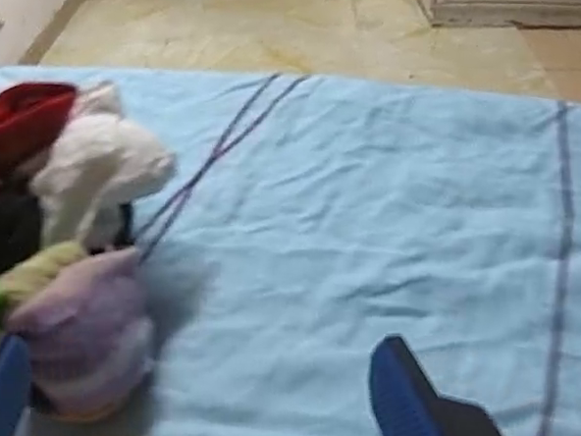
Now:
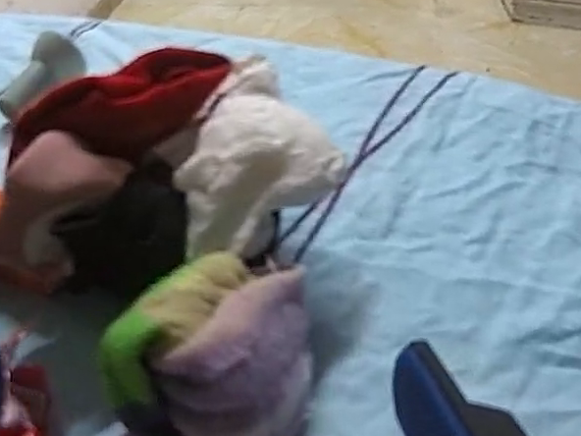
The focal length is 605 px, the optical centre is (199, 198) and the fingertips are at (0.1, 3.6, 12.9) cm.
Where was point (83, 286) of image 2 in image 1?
out of view
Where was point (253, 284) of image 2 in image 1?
[86, 261]
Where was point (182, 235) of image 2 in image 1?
[38, 231]
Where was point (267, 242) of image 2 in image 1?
[114, 233]
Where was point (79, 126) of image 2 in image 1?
out of view
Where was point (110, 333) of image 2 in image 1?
out of view
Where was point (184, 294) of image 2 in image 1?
[28, 271]
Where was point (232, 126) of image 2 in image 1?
[75, 140]
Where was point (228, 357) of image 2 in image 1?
[59, 315]
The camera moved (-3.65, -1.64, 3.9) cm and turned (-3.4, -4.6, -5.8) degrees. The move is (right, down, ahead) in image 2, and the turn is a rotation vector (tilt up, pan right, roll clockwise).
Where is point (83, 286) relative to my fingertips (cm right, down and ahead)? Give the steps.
Match in image 1: out of view, so can't triangulate
Depth ≈ 19.2 cm
Right of the camera ≈ -3.8 cm
Down from the camera ≈ 2.9 cm
From the fingertips = (right, down, depth) − fingertips = (-3.8, 2.9, 19.2) − (0.1, 3.6, 12.9) = (-3.9, -0.7, 6.3) cm
Would the fingertips close on that exact spot? no
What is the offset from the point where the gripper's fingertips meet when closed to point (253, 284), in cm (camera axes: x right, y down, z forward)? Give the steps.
Match in image 1: (86, 261)
Lens distortion: small
Without the rotation = (86, 261) rotated by (3.4, 4.6, 5.8) degrees = (132, 215)
Parallax in x = 132 − 253 = -121 px
Pixels from centre = 132 − 199 = -67 px
Depth = (focal length × move right − pixels from centre × move ahead) ÷ parallax = (605 × (-3.65) − (-67) × 3.9) ÷ (-121) = (-2208.25 − (-261.3)) ÷ (-121) = -1946.95 ÷ (-121) = 16.1 cm
Right of the camera = (x − centre x) × depth ÷ focal length = (253 − 199) × 16.1 ÷ 605 = 1.4 cm
Down from the camera = (y − centre y) × depth ÷ focal length = (284 − 198) × 16.1 ÷ 605 = 2.3 cm
From the fingertips = (right, down, depth) − fingertips = (1.4, 2.3, 16.1) − (0.1, 3.6, 12.9) = (1.3, -1.3, 3.2) cm
Would the fingertips close on that exact spot? no
